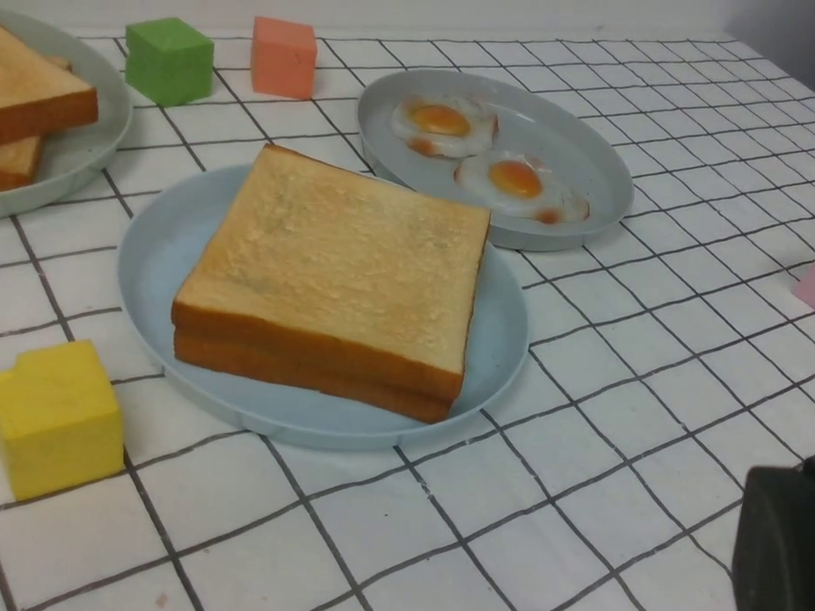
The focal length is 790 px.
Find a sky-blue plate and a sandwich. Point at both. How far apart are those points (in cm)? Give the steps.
Sky-blue plate: pixel (150, 263), depth ~ 37.1 cm
Sandwich: pixel (326, 282), depth ~ 34.9 cm
Offset in the image plane ~ 8.7 cm
Depth offset = 37.1 - 34.9 = 2.2 cm
Total distance = sqrt(offset in the image plane**2 + depth offset**2) = sqrt(8.7**2 + 2.2**2) = 9.0 cm
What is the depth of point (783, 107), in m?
0.92
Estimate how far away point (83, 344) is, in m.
0.29
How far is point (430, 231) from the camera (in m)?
0.40
